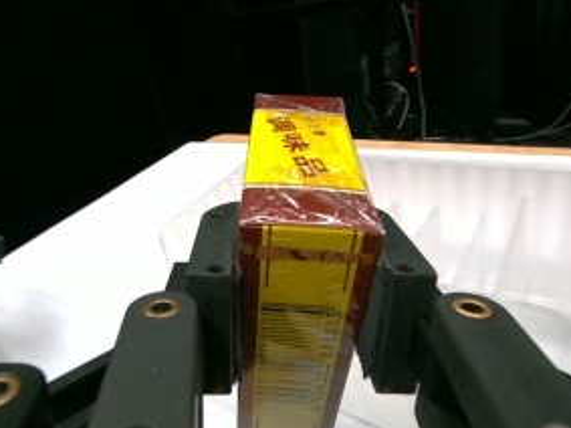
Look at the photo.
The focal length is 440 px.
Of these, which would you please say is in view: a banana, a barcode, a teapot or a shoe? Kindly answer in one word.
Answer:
Barcode
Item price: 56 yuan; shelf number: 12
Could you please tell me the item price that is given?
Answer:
56 yuan
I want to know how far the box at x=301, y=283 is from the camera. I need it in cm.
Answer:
About 8.1 centimetres
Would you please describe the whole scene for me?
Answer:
A black gripper is holding a dark red and yellow box with Chinese characters on its top. Behind it are a white surface and a translucent plastic container, and the background is mostly dark with some cables and a small red light.
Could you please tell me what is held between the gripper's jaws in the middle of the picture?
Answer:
It is a dark red and yellow box with a shiny, clear wrapping.
